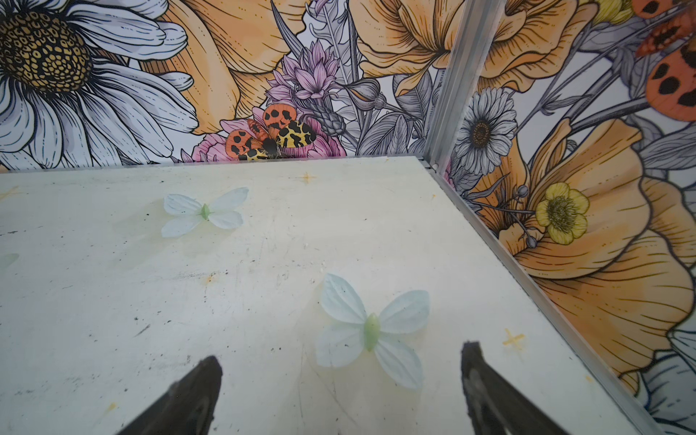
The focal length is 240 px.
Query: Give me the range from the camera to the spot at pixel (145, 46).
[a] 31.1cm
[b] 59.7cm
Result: a
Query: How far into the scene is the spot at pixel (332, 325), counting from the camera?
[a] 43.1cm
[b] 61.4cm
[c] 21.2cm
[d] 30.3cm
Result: c
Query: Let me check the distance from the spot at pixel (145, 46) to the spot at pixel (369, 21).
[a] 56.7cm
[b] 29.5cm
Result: b
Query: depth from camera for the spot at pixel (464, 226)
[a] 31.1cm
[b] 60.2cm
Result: a
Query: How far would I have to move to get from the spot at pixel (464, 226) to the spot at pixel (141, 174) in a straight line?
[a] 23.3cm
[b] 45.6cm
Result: b
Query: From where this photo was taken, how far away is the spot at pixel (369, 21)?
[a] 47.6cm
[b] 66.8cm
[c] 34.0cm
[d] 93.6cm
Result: c
